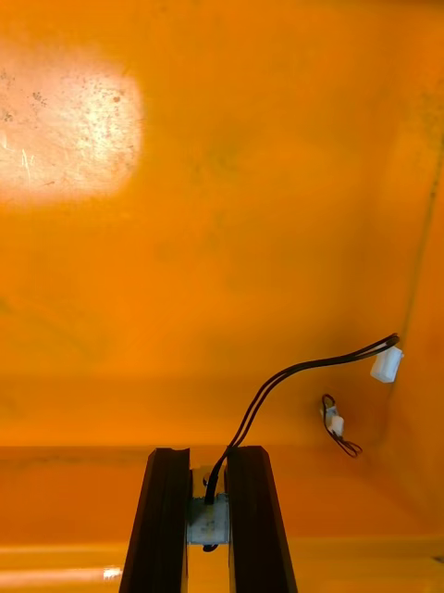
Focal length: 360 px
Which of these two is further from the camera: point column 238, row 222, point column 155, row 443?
point column 155, row 443

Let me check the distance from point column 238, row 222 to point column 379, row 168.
roughly 3.4 inches

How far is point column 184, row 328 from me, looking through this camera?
roughly 8.7 inches

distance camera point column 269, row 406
roughly 9.5 inches

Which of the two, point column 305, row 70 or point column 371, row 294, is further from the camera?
point column 371, row 294

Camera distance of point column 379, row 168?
roughly 8.0 inches

